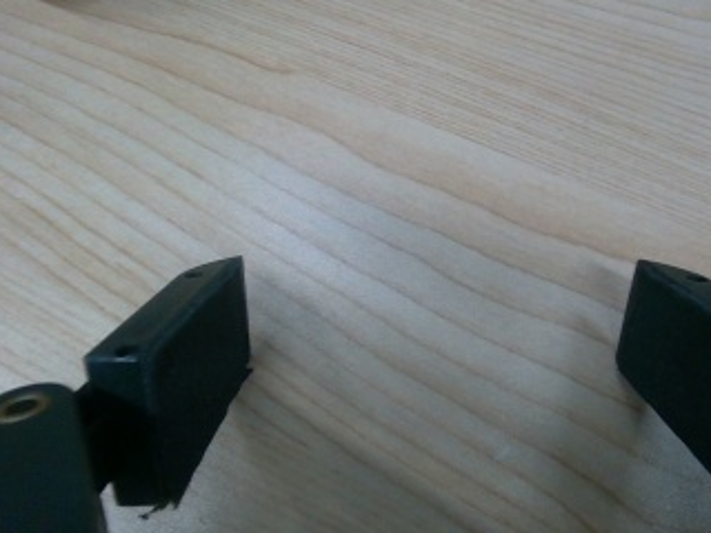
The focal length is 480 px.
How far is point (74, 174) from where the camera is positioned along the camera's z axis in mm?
130

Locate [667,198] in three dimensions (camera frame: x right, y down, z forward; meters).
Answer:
(0.079, -0.017, 0.117)

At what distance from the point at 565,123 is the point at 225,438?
116mm

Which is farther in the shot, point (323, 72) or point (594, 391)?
point (323, 72)

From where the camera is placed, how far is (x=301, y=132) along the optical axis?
134 mm

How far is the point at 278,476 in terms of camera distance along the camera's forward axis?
3.65 inches

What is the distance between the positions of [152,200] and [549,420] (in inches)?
4.18

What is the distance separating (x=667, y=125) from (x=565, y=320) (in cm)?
7.0

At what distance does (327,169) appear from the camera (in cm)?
12.7

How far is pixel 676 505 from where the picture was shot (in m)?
0.085

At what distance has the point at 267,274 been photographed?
0.113m

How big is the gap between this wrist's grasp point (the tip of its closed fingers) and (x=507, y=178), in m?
0.039

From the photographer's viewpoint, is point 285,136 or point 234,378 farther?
point 285,136

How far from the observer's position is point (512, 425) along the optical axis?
94 mm

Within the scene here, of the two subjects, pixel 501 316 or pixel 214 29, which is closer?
pixel 501 316

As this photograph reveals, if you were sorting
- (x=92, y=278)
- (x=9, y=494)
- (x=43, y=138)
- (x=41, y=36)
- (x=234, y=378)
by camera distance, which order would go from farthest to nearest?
1. (x=41, y=36)
2. (x=43, y=138)
3. (x=92, y=278)
4. (x=234, y=378)
5. (x=9, y=494)

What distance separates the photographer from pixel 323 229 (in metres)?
0.118

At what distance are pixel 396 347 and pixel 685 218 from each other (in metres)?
0.079

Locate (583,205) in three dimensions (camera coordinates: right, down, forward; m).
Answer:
(0.057, -0.015, 0.117)

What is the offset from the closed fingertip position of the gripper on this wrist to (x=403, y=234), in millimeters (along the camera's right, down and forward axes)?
(-4, -14, 5)

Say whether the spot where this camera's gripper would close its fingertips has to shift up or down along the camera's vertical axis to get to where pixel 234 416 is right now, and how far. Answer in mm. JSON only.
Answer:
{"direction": "down", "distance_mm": 24}

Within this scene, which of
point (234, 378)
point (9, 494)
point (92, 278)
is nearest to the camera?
point (9, 494)

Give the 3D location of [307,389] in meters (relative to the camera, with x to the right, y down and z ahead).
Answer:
(-0.010, 0.025, 0.100)

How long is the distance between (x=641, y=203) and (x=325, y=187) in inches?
3.14

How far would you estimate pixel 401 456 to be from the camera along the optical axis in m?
0.093

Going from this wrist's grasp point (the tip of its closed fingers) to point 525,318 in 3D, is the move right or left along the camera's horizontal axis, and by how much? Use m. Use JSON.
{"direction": "right", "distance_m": 0.021}
